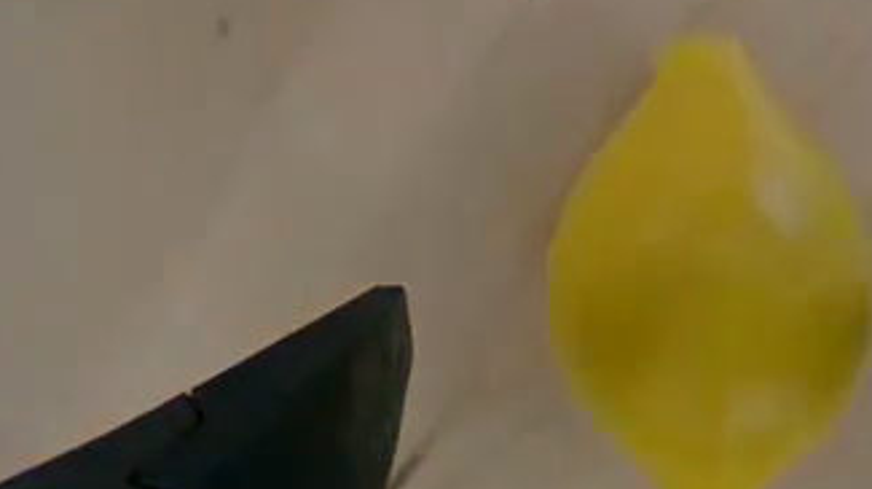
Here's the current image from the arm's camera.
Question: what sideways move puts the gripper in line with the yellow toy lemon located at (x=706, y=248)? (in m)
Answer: 0.009 m to the right

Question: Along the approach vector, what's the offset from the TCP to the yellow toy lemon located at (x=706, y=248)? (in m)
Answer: 0.006 m

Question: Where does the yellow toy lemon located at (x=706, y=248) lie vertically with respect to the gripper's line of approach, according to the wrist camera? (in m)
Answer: 0.008 m up

